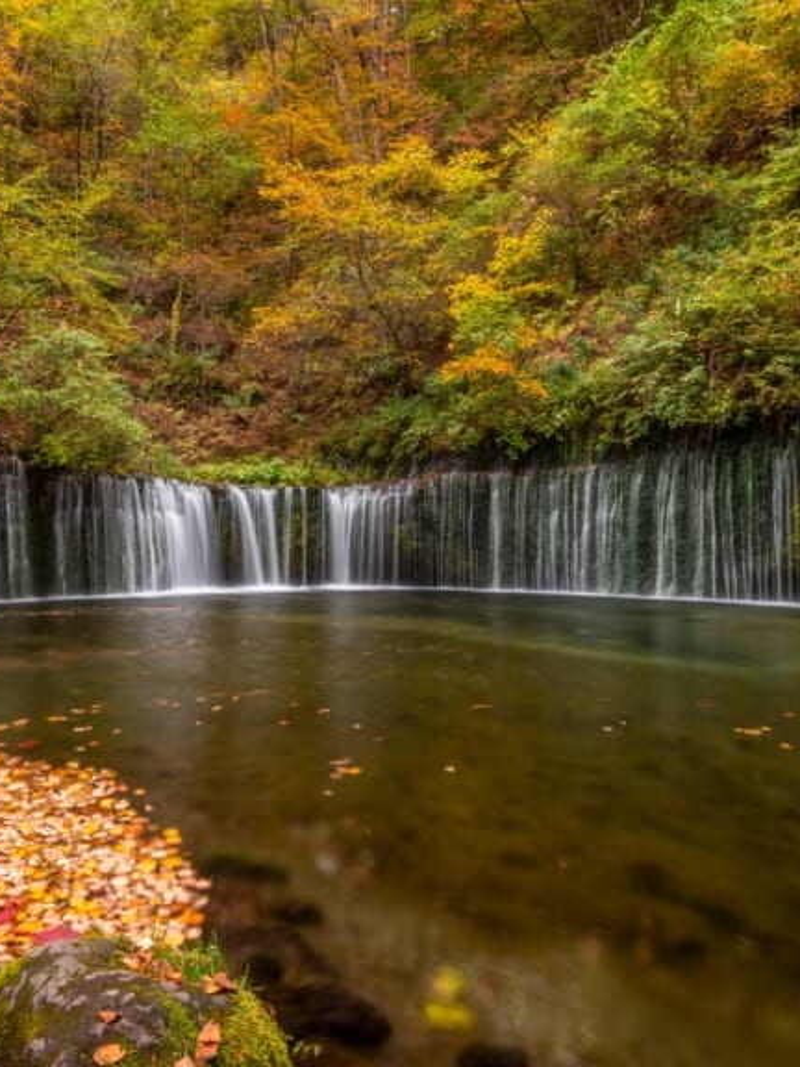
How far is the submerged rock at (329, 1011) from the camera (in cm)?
208.4
